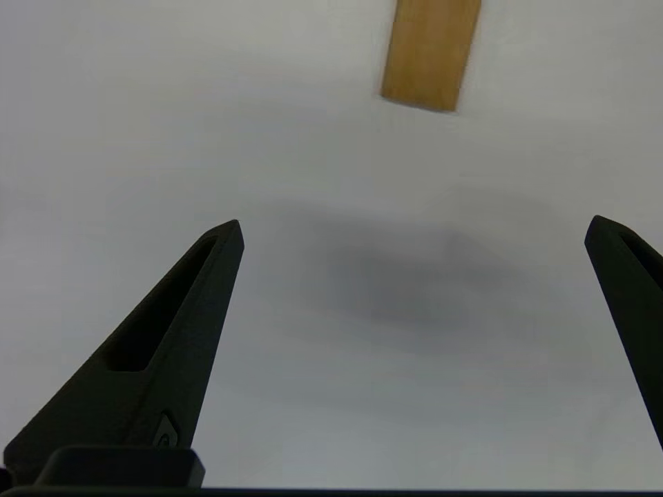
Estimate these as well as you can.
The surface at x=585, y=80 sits 201 millimeters from the camera.
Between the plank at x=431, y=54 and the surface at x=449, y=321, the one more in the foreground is the plank at x=431, y=54.
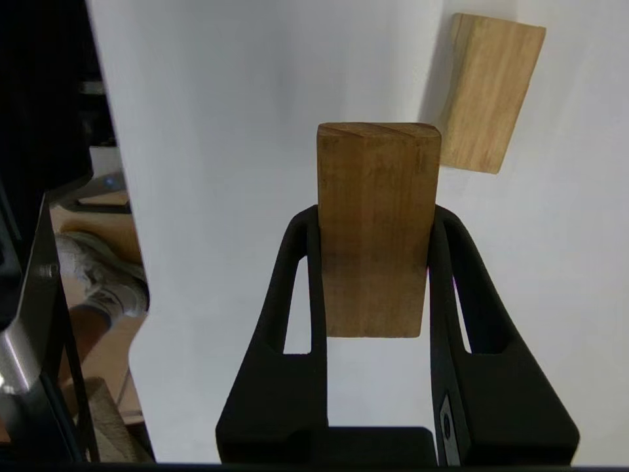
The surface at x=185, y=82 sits 235 millimeters from the camera.
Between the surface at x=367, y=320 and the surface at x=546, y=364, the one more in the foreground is the surface at x=367, y=320.
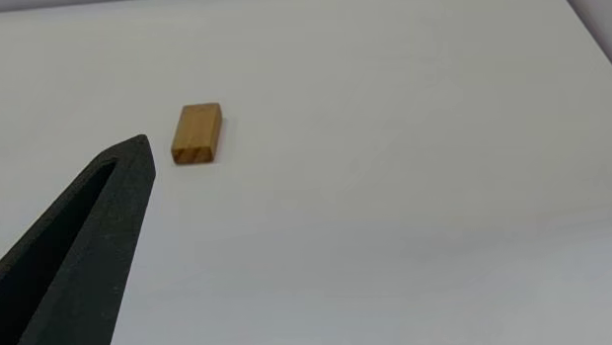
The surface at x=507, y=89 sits 492 millimeters from the camera.
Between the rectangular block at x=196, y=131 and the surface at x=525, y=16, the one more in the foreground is the rectangular block at x=196, y=131.
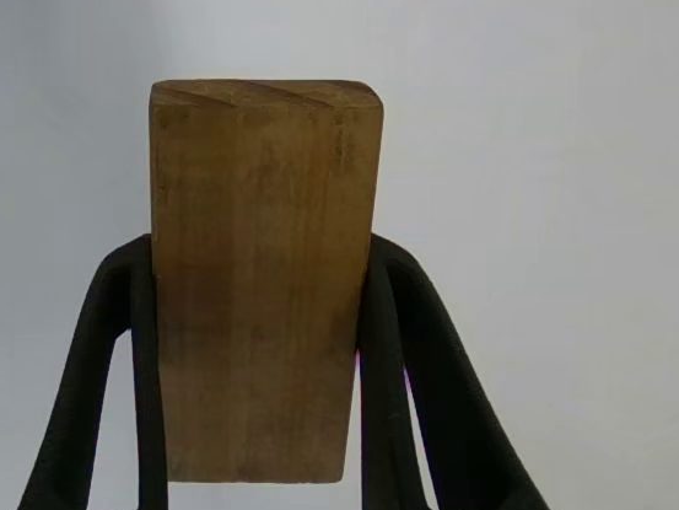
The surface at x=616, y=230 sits 379 millimeters from the camera.
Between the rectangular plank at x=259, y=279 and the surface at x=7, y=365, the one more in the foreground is the rectangular plank at x=259, y=279.
